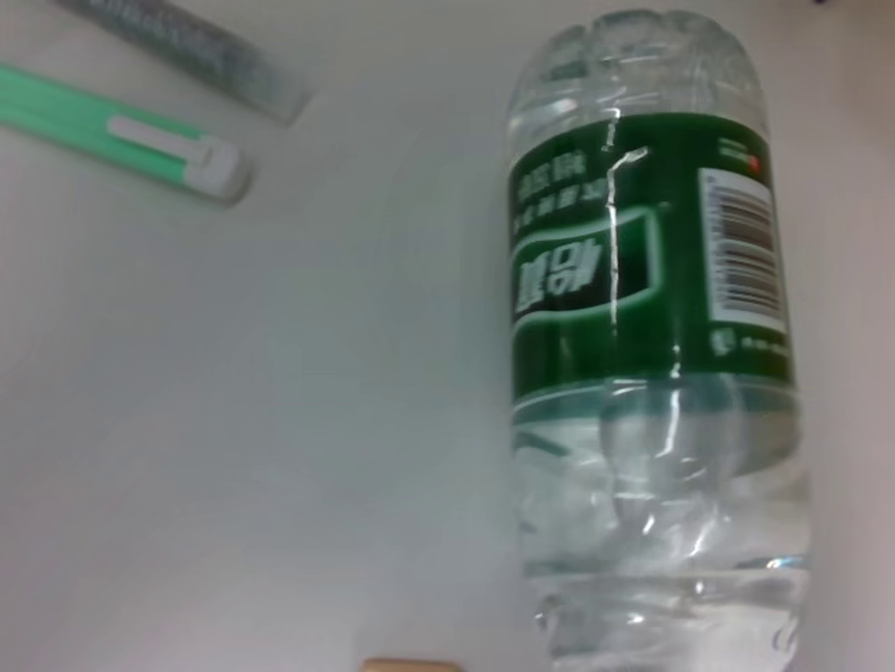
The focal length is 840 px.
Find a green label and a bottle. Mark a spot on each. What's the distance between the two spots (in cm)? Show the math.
Green label: pixel (648, 272), depth ≈ 16.4 cm
Bottle: pixel (663, 483), depth ≈ 15.6 cm
Gap across the image ≈ 3.9 cm
Depth gap = 16.4 - 15.6 = 0.8 cm
Straight-line distance = √(gap across the image² + depth gap²) = √(3.9² + 0.8²) = 4.0 cm
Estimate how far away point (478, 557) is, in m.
0.208
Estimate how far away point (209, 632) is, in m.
0.206
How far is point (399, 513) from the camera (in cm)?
21.2
